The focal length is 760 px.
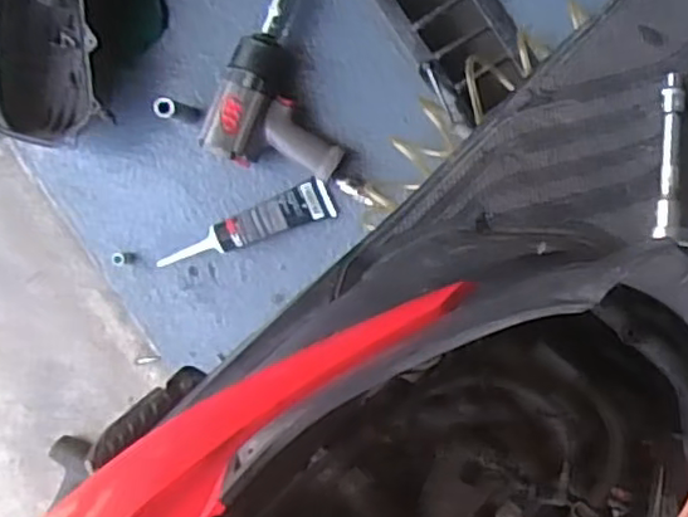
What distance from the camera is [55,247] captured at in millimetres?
1118

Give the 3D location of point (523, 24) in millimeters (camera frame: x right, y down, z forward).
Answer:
(239, -307, 970)

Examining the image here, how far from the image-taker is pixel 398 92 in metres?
1.016

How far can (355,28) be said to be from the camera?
1.029 metres

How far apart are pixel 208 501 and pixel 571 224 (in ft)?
1.430

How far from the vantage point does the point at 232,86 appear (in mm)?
993

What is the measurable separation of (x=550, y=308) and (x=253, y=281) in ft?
2.459

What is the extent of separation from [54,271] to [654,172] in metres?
0.804

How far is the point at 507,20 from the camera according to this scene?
3.202 feet

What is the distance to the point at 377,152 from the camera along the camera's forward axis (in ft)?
3.333

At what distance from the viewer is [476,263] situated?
1.872ft

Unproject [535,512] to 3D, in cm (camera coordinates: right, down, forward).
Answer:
(14.9, 19.5, 56.8)

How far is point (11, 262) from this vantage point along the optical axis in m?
1.129

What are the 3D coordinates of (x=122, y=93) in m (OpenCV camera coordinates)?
(-0.273, -0.214, 1.057)

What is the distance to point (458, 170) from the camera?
2.256 feet

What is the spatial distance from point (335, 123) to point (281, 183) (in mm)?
108
